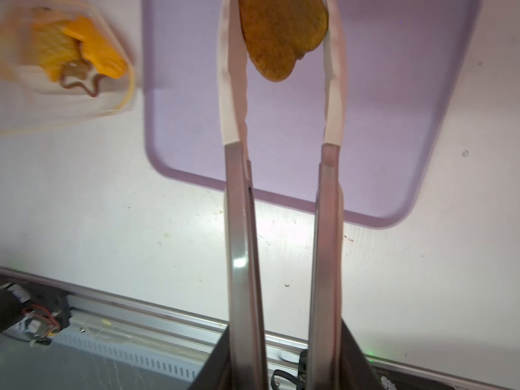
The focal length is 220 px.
(1) To line the hand up with the tray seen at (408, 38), how far left or right, and how far up or down?
Solution: right: 10.8 cm, up: 11.8 cm
(2) Is the tray beyond where the jaws end up after a 40 cm advance along their pointing direction? Answer yes or no.
Solution: no
